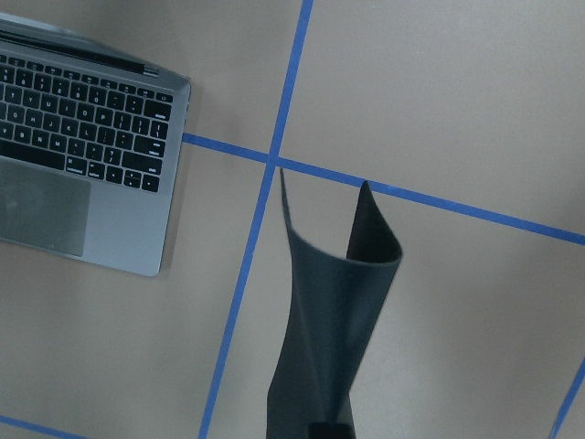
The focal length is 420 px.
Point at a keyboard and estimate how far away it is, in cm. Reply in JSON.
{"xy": [68, 121], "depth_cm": 42.7}
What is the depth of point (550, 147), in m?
0.42
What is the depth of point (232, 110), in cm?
42.6
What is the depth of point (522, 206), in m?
0.43
